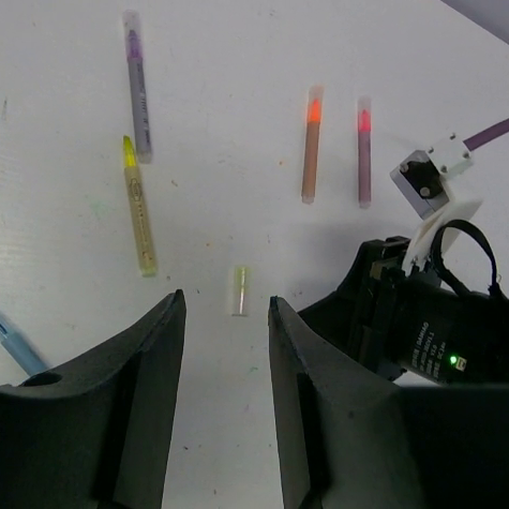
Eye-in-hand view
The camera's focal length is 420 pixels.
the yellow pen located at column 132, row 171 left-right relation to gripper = left
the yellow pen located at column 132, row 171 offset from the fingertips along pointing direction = 16 cm
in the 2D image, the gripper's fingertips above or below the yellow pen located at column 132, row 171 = below
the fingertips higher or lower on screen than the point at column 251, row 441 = higher
